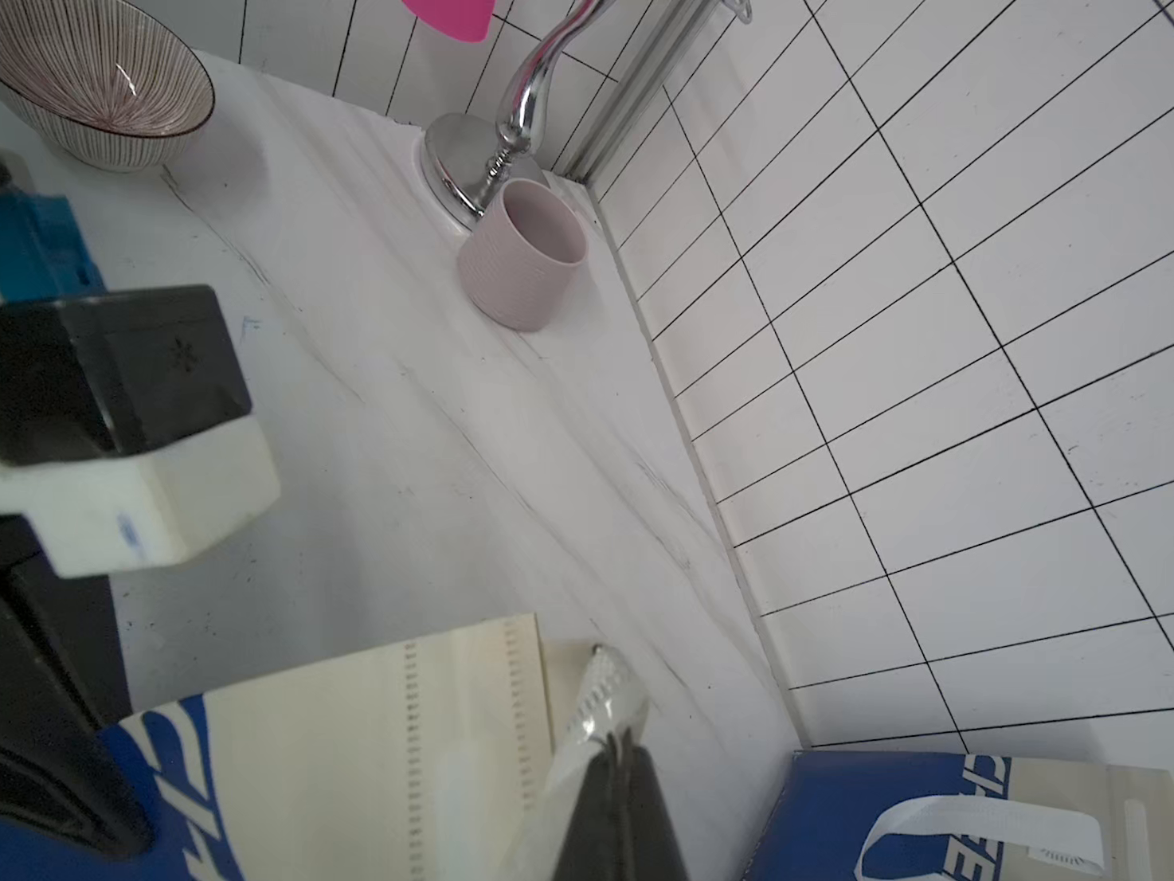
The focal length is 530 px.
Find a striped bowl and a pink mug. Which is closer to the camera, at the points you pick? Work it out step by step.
Striped bowl: pixel (94, 74), depth ≈ 35.0 cm
Pink mug: pixel (524, 250), depth ≈ 45.0 cm
Compare the depths: 35.0 < 45.0
Answer: striped bowl
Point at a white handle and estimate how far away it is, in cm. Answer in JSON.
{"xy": [1066, 831], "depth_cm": 32.1}
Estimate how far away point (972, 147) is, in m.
0.428
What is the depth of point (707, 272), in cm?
61.8
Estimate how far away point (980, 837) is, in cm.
33.9
